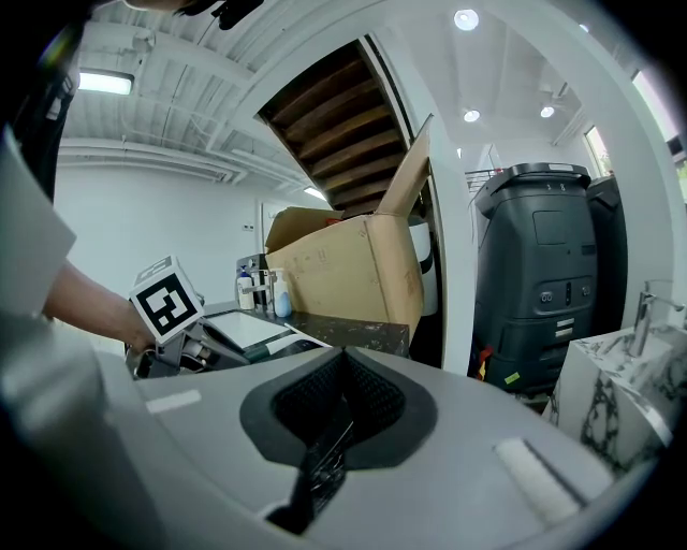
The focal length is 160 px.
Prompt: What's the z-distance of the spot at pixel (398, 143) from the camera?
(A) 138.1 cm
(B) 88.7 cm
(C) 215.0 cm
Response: A

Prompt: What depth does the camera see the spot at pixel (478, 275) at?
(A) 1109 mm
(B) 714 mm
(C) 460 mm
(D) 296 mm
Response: B

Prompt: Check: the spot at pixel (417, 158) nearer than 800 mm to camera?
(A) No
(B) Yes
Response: B

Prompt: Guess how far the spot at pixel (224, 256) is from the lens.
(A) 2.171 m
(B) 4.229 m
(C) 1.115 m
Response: A

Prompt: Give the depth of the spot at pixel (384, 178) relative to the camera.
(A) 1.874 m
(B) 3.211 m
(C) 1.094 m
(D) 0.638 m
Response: A

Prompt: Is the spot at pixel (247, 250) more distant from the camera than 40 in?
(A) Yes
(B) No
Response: A

